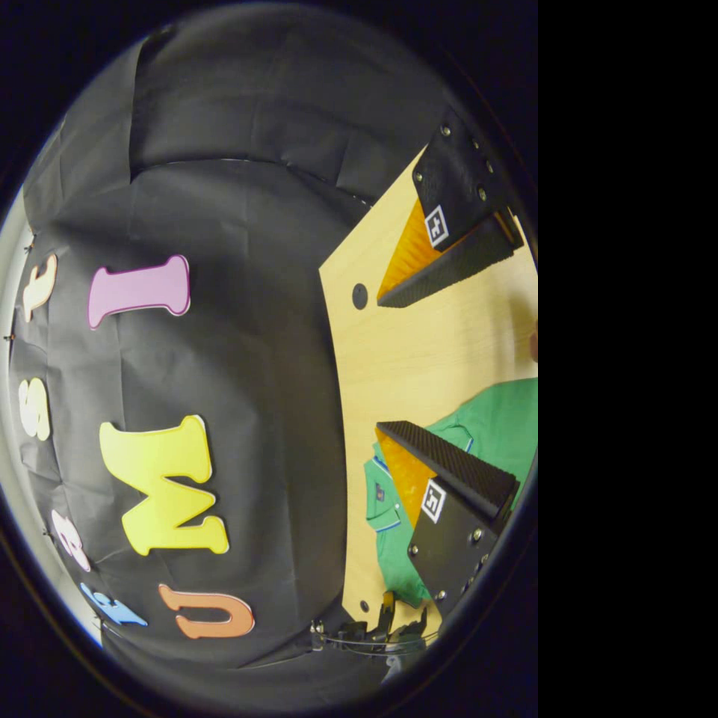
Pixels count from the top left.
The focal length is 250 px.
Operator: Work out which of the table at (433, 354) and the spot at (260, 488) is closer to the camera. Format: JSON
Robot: {"answer": "table at (433, 354)"}
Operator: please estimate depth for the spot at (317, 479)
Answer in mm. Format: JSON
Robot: {"answer_mm": 511}
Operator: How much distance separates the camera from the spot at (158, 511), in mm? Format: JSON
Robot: {"answer_mm": 426}
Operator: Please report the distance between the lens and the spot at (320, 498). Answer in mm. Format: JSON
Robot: {"answer_mm": 505}
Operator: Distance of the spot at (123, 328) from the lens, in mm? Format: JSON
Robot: {"answer_mm": 450}
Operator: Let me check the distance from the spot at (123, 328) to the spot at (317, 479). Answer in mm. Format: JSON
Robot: {"answer_mm": 623}
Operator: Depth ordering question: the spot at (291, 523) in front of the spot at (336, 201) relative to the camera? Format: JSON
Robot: {"answer": true}
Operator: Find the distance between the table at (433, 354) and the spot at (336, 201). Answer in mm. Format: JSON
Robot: {"answer_mm": 623}
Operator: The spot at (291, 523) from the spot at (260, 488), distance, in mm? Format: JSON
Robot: {"answer_mm": 136}
